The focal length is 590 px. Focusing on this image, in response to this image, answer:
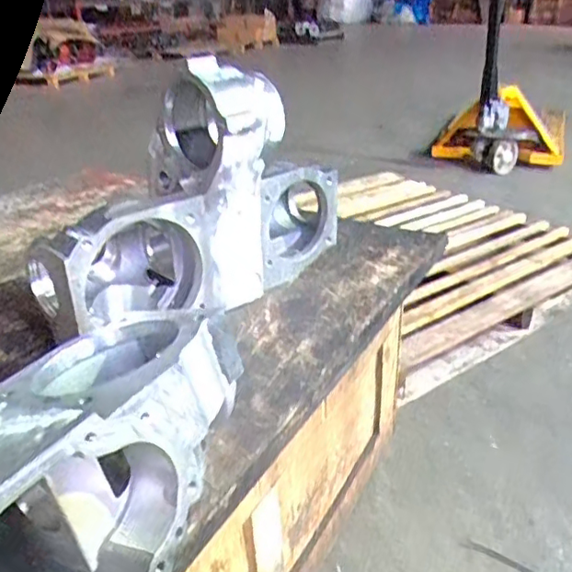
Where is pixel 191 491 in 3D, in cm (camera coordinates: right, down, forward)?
(-7.0, 15.2, 43.8)

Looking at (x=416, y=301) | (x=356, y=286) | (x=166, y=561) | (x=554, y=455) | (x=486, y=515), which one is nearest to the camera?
(x=166, y=561)

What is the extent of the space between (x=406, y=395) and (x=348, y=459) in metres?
0.429

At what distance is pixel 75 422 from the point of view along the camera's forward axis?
1.212 ft

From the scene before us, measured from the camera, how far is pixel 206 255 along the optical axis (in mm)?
791

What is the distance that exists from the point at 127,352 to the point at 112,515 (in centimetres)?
16.5

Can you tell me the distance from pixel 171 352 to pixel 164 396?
0.127 ft

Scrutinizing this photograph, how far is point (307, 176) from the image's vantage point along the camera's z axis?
0.921m

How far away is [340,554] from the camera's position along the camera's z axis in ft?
3.574

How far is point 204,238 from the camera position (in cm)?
80.1

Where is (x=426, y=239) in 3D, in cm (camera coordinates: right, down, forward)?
(26.4, -8.7, 111.3)

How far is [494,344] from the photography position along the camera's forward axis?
5.897 ft

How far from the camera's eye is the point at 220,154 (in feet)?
2.297

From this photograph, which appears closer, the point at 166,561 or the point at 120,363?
the point at 166,561

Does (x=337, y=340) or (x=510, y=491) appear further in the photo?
(x=510, y=491)

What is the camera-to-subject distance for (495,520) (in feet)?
3.940

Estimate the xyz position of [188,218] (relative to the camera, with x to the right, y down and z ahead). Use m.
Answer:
(-0.123, -0.086, 0.747)

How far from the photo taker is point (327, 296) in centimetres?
90.3

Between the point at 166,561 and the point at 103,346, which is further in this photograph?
the point at 103,346

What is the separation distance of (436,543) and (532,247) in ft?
4.791

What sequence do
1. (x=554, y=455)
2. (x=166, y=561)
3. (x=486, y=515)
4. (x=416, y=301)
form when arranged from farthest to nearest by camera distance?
1. (x=416, y=301)
2. (x=554, y=455)
3. (x=486, y=515)
4. (x=166, y=561)

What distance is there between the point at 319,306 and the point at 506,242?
1704 mm

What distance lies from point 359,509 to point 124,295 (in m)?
0.684
